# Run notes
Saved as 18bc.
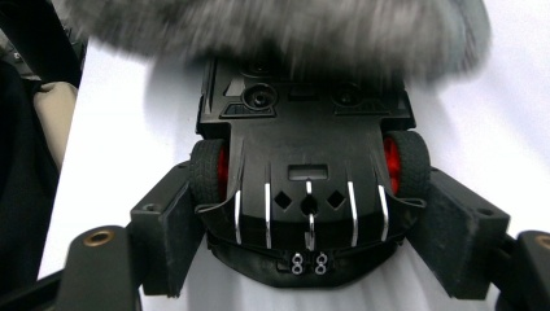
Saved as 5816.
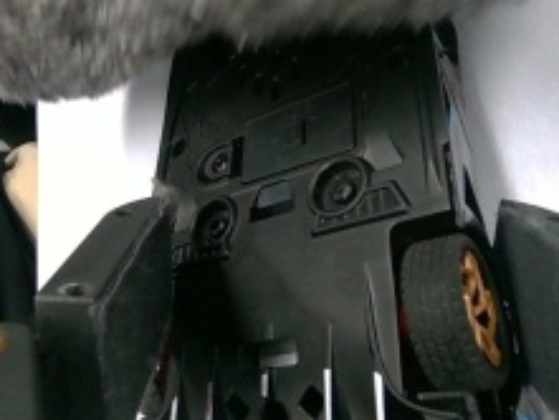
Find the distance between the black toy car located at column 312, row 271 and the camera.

8.3 cm.

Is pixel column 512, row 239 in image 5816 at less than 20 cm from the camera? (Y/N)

Y.

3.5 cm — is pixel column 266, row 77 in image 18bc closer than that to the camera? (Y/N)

N.

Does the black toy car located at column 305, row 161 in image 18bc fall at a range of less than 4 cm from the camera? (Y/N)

N.

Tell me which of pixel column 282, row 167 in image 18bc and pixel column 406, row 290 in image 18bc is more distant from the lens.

Pixel column 406, row 290 in image 18bc.

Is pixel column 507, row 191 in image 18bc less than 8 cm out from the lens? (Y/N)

N.

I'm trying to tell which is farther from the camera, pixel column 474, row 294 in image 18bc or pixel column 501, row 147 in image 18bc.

Pixel column 501, row 147 in image 18bc.

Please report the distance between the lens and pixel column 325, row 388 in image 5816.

7.5 cm.

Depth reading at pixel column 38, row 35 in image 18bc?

34.7 cm.

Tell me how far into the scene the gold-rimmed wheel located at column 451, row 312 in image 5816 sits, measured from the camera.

7.1 cm.

